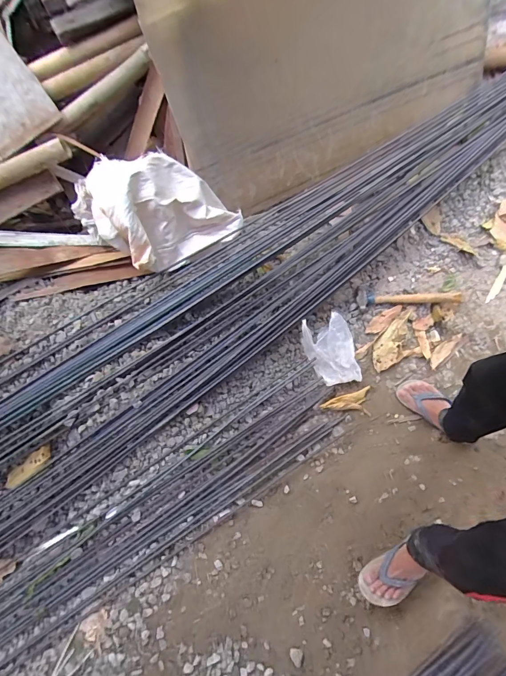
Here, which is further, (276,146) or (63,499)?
(276,146)

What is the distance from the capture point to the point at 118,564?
1075mm

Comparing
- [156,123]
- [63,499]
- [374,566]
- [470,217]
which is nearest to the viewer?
[374,566]

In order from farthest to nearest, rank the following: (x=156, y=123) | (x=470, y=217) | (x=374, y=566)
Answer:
(x=470, y=217) > (x=156, y=123) > (x=374, y=566)

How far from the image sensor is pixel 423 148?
1283 mm

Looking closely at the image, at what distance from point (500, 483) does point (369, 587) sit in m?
0.534

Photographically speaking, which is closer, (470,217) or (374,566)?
(374,566)

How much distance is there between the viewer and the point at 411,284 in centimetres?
129.0

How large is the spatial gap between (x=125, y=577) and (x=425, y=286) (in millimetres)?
1382

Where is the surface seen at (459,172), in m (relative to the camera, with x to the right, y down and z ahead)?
(0.750, -0.600, 1.277)

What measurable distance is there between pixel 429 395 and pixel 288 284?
60.1 centimetres

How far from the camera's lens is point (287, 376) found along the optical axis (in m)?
1.202

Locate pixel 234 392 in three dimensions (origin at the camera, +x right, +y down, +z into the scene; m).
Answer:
(-0.061, 0.183, 1.184)

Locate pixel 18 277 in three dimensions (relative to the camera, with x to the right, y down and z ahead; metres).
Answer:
(-0.773, -0.199, 1.160)

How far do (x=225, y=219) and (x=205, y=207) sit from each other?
0.100m

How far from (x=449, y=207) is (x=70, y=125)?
1422mm

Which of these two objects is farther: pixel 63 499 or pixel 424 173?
pixel 424 173

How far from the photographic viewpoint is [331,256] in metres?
1.218

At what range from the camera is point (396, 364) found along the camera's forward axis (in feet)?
4.027

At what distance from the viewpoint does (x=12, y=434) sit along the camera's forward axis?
42.71 inches

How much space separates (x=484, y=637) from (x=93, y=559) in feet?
3.762

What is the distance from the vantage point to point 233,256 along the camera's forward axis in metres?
1.191

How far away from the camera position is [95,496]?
110.7 centimetres
